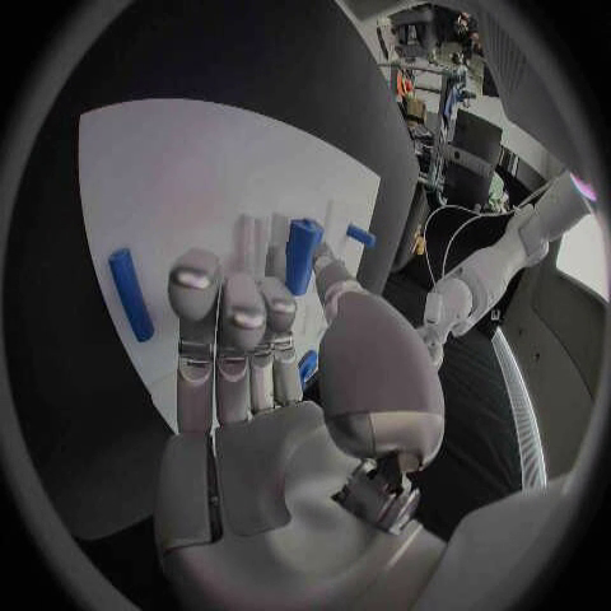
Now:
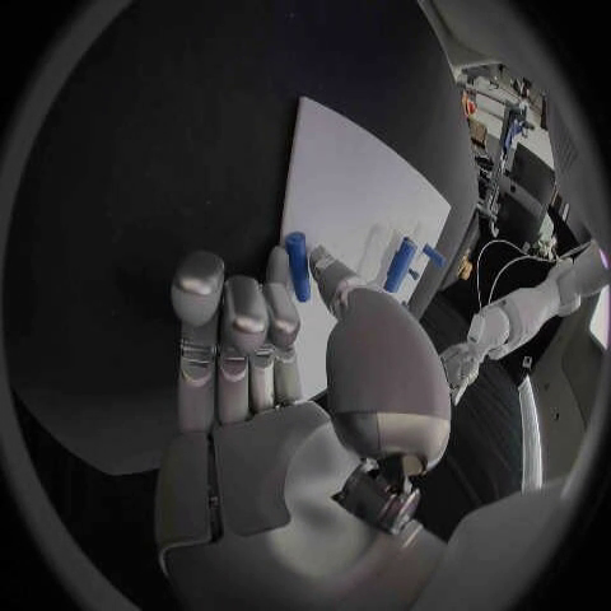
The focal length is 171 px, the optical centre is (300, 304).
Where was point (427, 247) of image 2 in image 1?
[351, 229]
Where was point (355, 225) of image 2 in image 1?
[206, 232]
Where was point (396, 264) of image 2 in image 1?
[291, 262]
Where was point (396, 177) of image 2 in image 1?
[262, 148]
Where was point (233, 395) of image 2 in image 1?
moved
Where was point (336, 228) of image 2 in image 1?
[174, 245]
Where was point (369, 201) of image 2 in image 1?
[219, 193]
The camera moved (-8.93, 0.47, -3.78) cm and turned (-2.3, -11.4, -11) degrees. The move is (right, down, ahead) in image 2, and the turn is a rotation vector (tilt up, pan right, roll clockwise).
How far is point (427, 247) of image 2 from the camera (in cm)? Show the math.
Match in image 1: (351, 229)
Lens distortion: too large to triangulate
Depth by eye: about 24.5 cm
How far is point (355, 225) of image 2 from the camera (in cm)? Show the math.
Match in image 1: (206, 232)
Lens distortion: too large to triangulate
Depth by eye: about 15.4 cm
